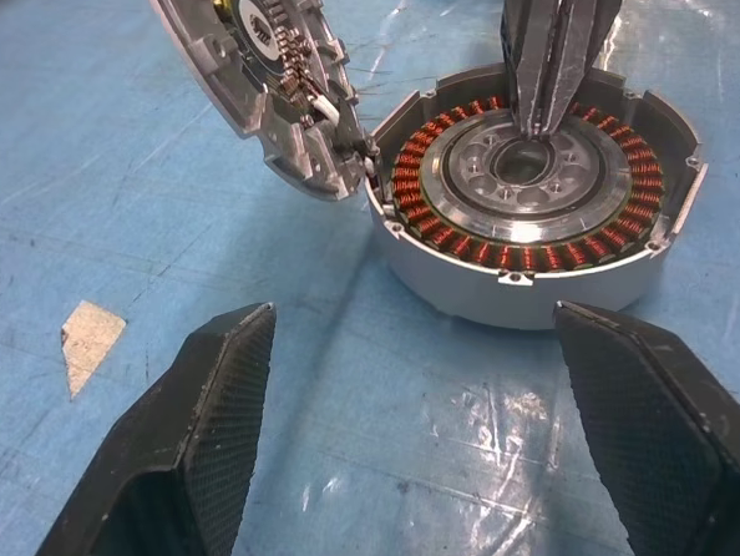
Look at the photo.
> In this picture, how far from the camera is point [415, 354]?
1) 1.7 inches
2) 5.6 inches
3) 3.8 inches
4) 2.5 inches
2
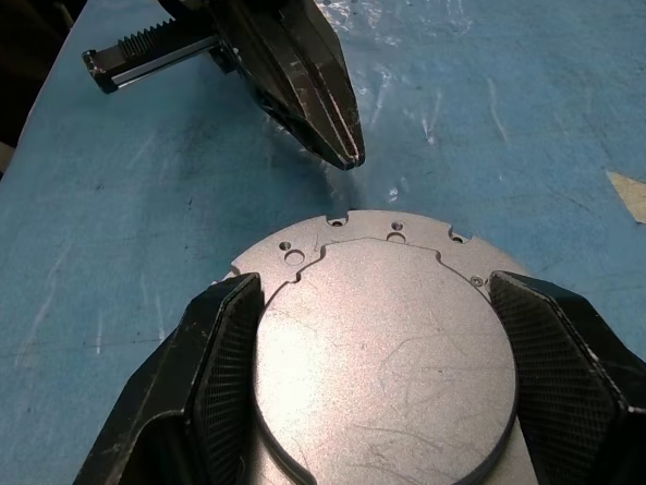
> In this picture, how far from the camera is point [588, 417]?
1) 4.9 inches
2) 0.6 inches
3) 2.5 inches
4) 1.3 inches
3
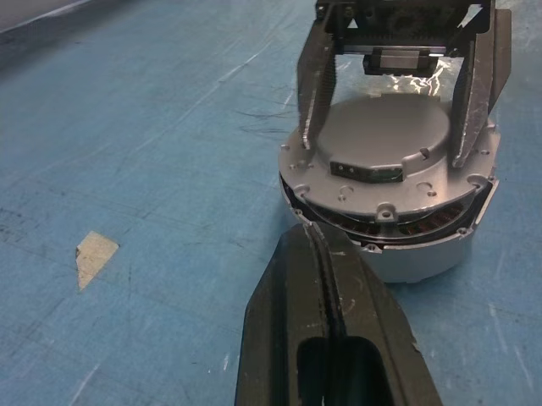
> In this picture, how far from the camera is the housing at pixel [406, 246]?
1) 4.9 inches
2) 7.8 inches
1
